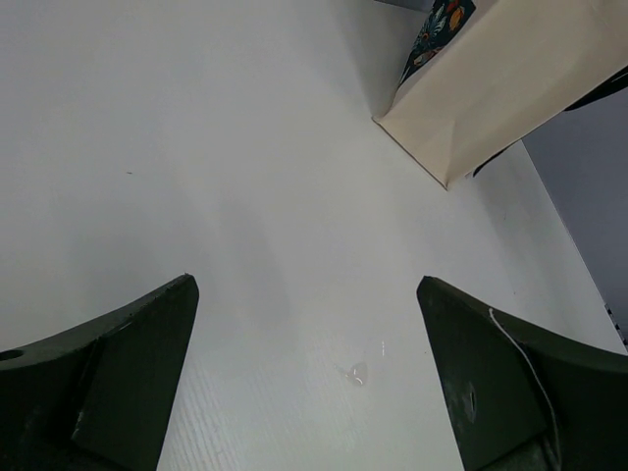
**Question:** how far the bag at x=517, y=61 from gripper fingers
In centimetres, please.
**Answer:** 40.8cm

